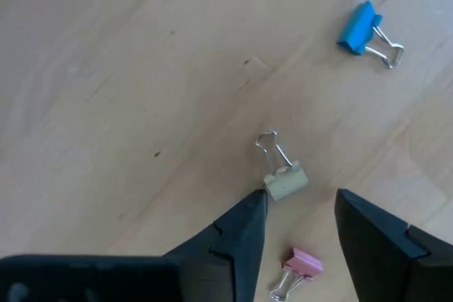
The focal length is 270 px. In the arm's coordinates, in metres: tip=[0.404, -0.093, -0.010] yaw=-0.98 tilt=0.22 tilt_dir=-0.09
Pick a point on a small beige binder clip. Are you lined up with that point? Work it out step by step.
Small beige binder clip: at (284, 178)
Where the gripper would land: (291, 199)
Gap right in the image ~ -0.003 m
Gap up in the image ~ 0.009 m
Image right, in the arm's axes = (cos(yaw), sin(yaw)) = (cos(-0.98), sin(-0.98)) = (0.557, -0.830)
Image up, in the arm's axes = (-sin(yaw), cos(yaw)) = (0.830, 0.557)
Move = gap right * image right + gap up * image up = -0.003 * (0.557, -0.830) + 0.009 * (0.830, 0.557) = (0.006, 0.008) m
Goal = tip + move = (0.404, -0.093) + (0.006, 0.008) = (0.410, -0.085) m
Length of the move = sqrt(0.006**2 + 0.008**2) = 0.010 m
Lined up (within 0.02 m)? 0.010 < 0.02, so yes
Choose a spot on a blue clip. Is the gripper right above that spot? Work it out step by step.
Blue clip: at (362, 30)
Where the gripper would land: (291, 199)
Gap right in the image ~ 0.023 m
Gap up in the image ~ 0.064 m
Image right, in the arm's axes = (cos(yaw), sin(yaw)) = (cos(-0.98), sin(-0.98)) = (0.557, -0.830)
Image up, in the arm's axes = (-sin(yaw), cos(yaw)) = (0.830, 0.557)
Move = gap right * image right + gap up * image up = 0.023 * (0.557, -0.830) + 0.064 * (0.830, 0.557) = (0.066, 0.017) m
Goal = tip + move = (0.404, -0.093) + (0.066, 0.017) = (0.470, -0.076) m
Length of the move = sqrt(0.066**2 + 0.017**2) = 0.068 m
Lined up (within 0.02 m)? 0.068 >= 0.02, so no
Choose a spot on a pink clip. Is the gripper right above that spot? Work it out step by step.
Pink clip: at (300, 268)
Where the gripper would land: (291, 199)
Gap right in the image ~ 0.005 m
Gap up in the image ~ -0.032 m
Image right, in the arm's axes = (cos(yaw), sin(yaw)) = (cos(-0.98), sin(-0.98)) = (0.557, -0.830)
Image up, in the arm's axes = (-sin(yaw), cos(yaw)) = (0.830, 0.557)
Move = gap right * image right + gap up * image up = 0.005 * (0.557, -0.830) + (-0.032) * (0.830, 0.557) = (-0.024, -0.022) m
Goal = tip + move = (0.404, -0.093) + (-0.024, -0.022) = (0.380, -0.115) m
Length of the move = sqrt((-0.024)**2 + (-0.022)**2) = 0.033 m
Lined up (within 0.02 m)? 0.033 >= 0.02, so no
